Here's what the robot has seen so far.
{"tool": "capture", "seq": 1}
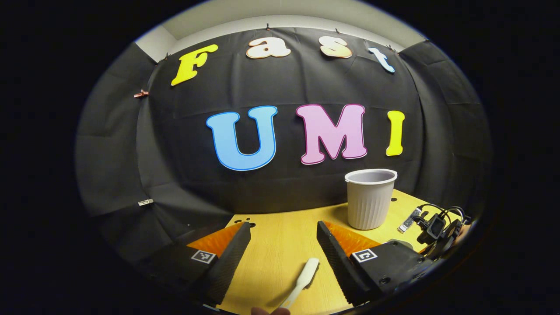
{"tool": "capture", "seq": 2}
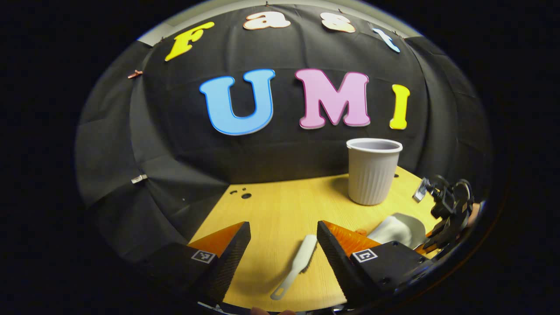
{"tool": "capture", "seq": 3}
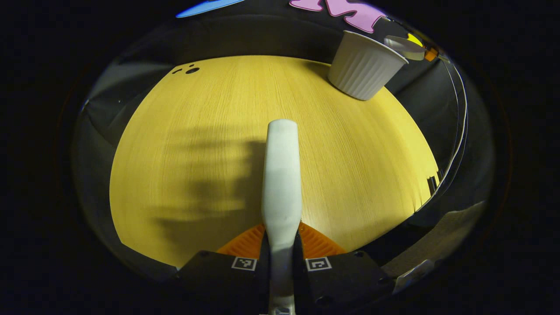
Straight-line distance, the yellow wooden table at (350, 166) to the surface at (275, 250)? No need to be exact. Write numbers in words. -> Two hundred twenty-seven millimetres
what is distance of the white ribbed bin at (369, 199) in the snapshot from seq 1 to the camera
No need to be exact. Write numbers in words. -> Three hundred eighty-two millimetres
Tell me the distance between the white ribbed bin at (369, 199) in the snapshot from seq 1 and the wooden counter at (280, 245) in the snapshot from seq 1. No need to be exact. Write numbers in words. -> Three hundred sixty-nine millimetres
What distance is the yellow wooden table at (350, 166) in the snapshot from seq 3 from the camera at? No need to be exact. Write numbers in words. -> Two hundred fifty-six millimetres
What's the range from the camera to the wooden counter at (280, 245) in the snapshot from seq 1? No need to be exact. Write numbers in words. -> Four hundred thirty-four millimetres
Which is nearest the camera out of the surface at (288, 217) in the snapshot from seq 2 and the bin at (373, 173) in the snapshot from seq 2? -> The bin at (373, 173) in the snapshot from seq 2
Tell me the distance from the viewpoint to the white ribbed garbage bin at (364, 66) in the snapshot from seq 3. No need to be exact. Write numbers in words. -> Two hundred fifty-one millimetres
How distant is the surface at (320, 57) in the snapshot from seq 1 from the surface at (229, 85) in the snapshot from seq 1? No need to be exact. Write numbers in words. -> Four hundred sixty-one millimetres
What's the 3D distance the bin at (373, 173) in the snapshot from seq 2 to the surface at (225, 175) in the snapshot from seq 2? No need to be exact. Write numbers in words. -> Five hundred ninety-seven millimetres
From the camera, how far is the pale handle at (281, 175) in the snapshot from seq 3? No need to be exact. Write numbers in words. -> One hundred twenty-three millimetres
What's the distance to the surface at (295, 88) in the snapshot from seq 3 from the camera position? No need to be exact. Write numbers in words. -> Three hundred forty millimetres
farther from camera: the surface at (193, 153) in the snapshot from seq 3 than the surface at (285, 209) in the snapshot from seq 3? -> Yep
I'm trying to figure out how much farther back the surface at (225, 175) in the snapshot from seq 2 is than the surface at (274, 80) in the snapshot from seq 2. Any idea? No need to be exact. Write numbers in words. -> One hundred sixty-two millimetres
